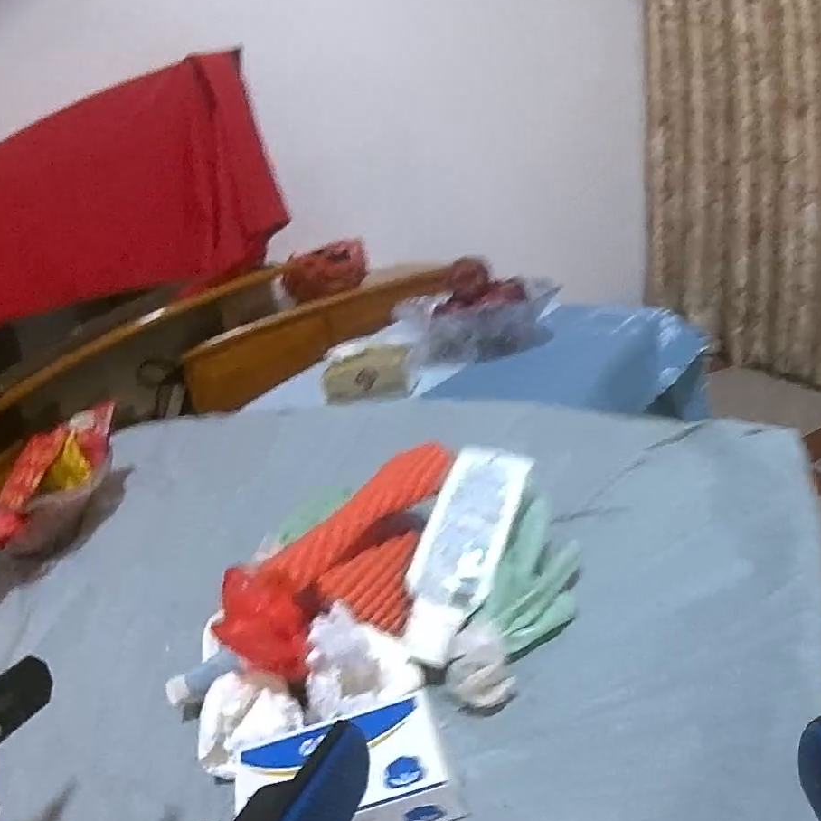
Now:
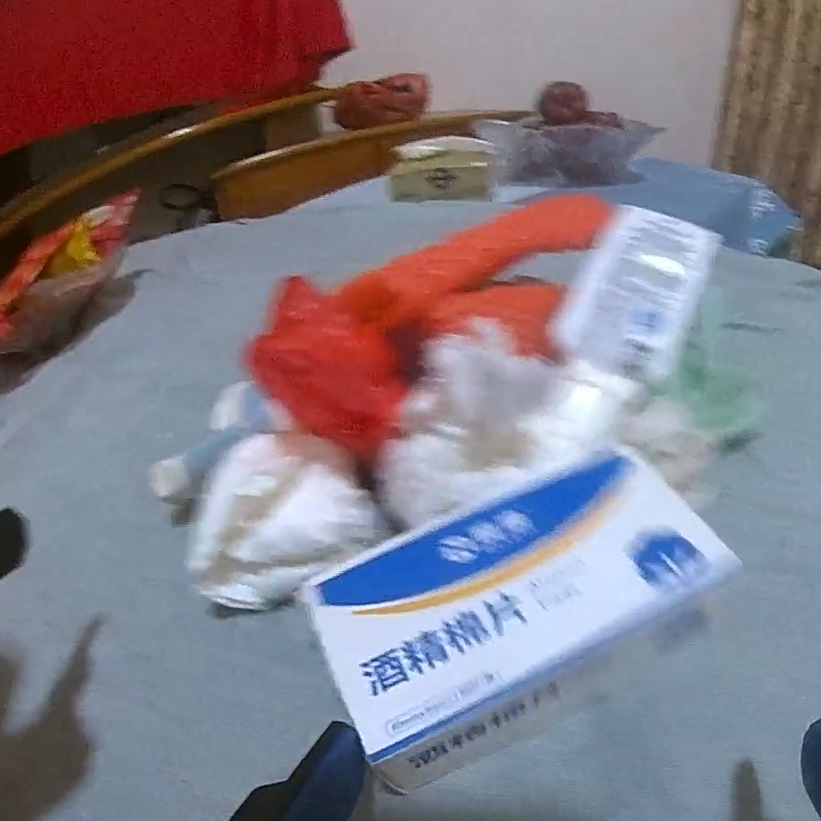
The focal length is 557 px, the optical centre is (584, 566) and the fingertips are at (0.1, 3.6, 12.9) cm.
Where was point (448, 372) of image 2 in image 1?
[318, 640]
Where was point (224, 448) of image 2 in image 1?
[209, 681]
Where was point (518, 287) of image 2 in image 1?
[386, 542]
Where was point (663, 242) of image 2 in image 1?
[484, 484]
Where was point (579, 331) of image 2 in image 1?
[419, 577]
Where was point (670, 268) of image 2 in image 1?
[489, 505]
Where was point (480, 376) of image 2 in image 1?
[338, 642]
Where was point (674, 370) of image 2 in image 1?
[491, 592]
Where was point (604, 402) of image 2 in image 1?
[437, 630]
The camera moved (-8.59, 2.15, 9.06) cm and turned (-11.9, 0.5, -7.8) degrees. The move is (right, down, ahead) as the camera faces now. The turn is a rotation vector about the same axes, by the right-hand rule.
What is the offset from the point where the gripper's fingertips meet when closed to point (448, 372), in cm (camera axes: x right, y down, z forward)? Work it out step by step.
In image 1: (318, 640)
Lens distortion: too large to triangulate
Depth ≈ 13.9 cm
Right of the camera ≈ -3.6 cm
Down from the camera ≈ -5.2 cm
From the fingertips = (right, down, depth) − fingertips = (-3.6, -5.2, 13.9) − (0.1, 3.6, 12.9) = (-3.7, -8.8, 1.0) cm
Would closing now pinch that exact spot? no
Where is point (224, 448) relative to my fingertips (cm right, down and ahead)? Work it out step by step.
In image 1: (209, 681)
Lens distortion: too large to triangulate
Depth ≈ 17.1 cm
Right of the camera ≈ -13.3 cm
Down from the camera ≈ -4.4 cm
From the fingertips = (right, down, depth) − fingertips = (-13.3, -4.4, 17.1) − (0.1, 3.6, 12.9) = (-13.4, -8.0, 4.2) cm
Would closing now pinch that exact spot? no
